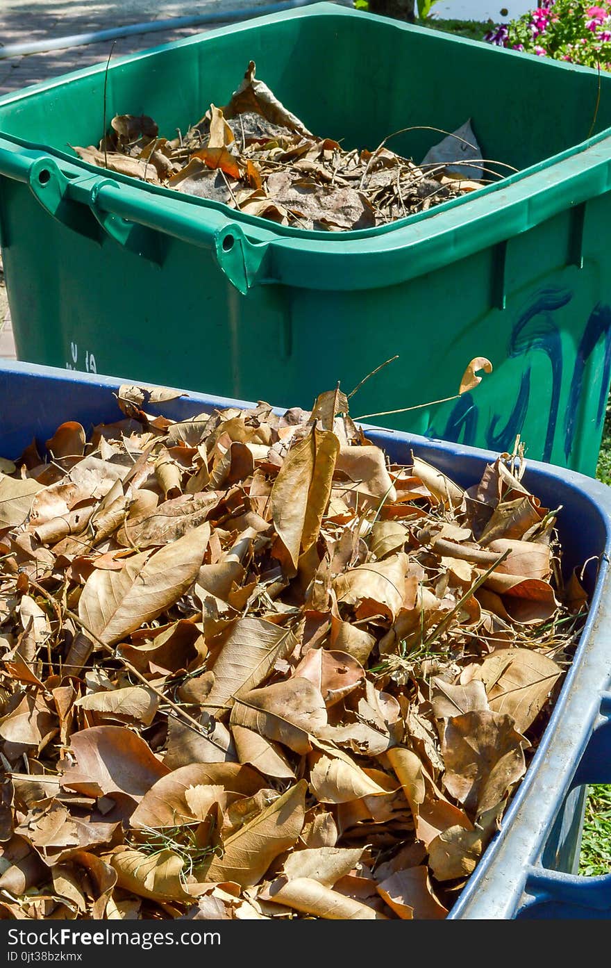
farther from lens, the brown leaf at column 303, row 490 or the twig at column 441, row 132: twig
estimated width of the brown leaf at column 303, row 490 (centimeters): 4.2
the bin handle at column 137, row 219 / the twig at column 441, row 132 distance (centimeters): 59.7
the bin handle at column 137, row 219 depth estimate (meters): 1.441
